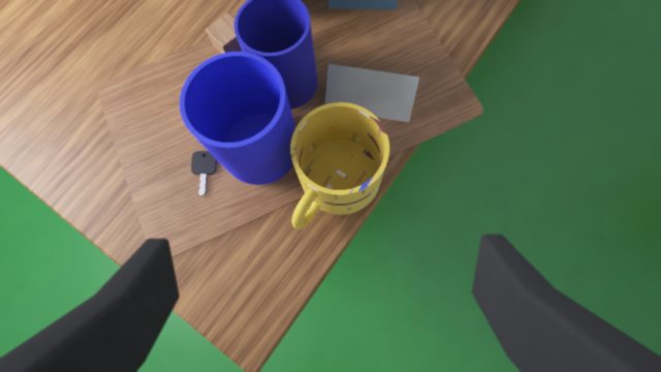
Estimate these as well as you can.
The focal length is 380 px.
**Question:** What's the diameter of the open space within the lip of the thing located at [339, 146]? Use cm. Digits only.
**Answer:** 7.8

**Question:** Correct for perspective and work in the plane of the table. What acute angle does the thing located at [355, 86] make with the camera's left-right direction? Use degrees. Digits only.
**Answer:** 11

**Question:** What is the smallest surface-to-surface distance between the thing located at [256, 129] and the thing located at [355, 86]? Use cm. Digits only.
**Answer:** 4.1

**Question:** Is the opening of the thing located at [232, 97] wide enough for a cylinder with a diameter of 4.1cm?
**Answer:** yes

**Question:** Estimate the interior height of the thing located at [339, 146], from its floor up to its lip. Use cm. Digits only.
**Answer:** 7.5

